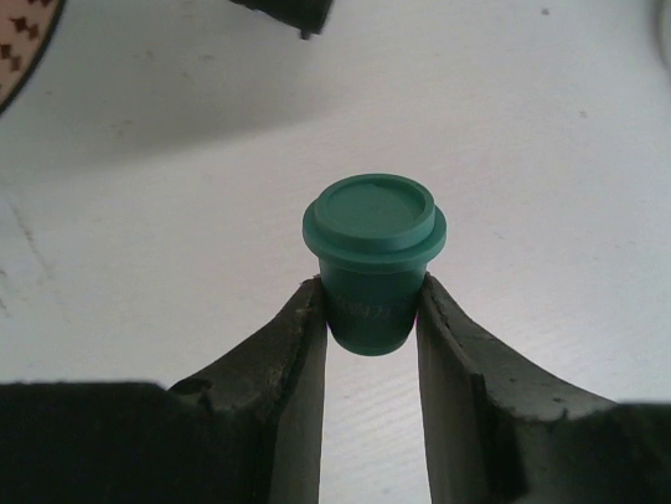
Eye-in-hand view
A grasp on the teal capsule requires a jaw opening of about 3.4 centimetres.
